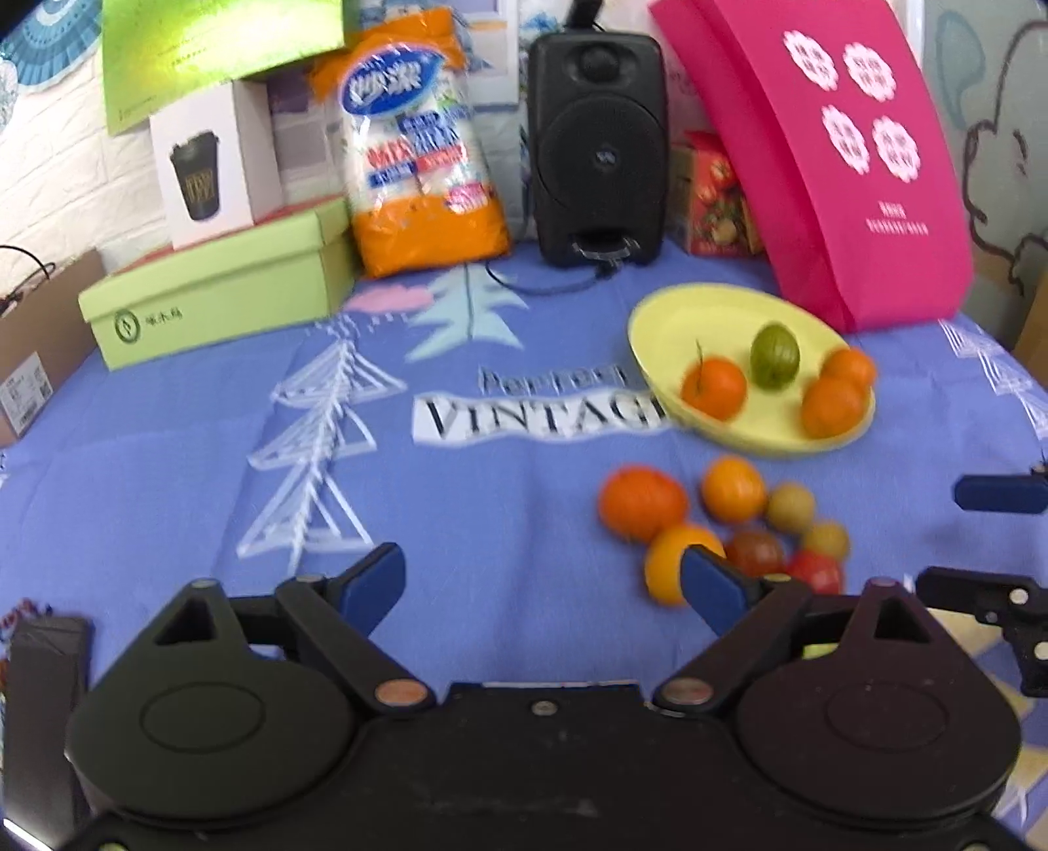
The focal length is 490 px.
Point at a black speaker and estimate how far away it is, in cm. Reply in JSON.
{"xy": [598, 137], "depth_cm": 36.4}
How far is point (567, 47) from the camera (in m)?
0.317
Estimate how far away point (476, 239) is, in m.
0.437
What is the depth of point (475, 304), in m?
0.393
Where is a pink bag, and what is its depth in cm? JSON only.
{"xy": [817, 99], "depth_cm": 32.8}
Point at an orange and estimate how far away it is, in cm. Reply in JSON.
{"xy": [667, 548], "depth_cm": 19.2}
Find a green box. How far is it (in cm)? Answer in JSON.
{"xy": [289, 270], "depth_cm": 35.2}
